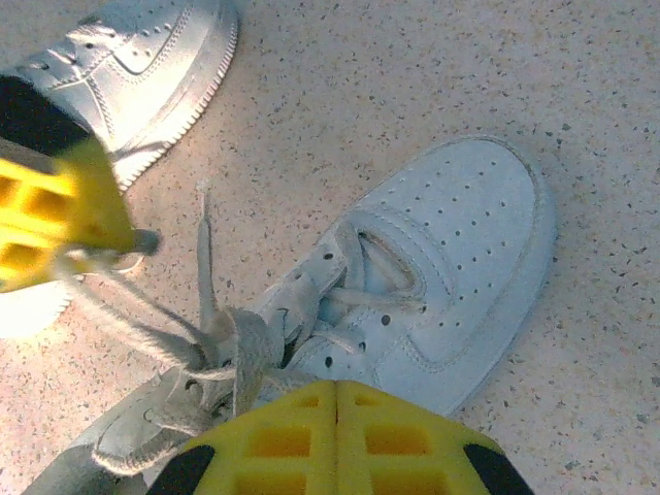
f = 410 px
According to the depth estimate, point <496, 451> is 61 millimetres from the camera.
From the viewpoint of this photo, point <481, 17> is 243 millimetres away.
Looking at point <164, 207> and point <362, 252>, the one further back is point <164, 207>.
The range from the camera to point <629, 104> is 207 millimetres.
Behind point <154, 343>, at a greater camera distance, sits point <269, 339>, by 22 millimetres.
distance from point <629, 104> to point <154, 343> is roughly 247 millimetres
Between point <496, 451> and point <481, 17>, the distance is 259 millimetres.
